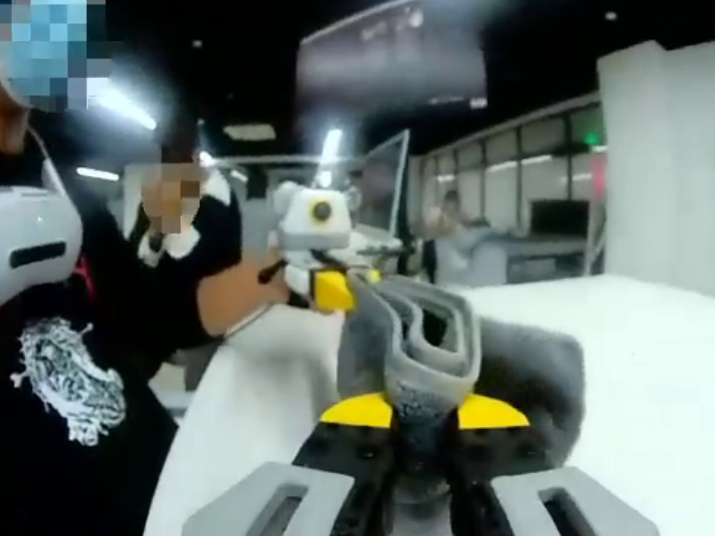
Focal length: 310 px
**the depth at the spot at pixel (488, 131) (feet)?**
approximately 15.2 ft

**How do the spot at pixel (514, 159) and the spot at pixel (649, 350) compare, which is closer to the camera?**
the spot at pixel (649, 350)

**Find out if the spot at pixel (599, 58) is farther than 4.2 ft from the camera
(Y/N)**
Y

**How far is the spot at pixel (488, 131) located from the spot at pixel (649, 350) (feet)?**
approximately 17.4 ft

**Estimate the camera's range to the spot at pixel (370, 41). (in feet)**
approximately 2.2 ft

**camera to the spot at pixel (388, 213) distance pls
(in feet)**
approximately 2.2 ft

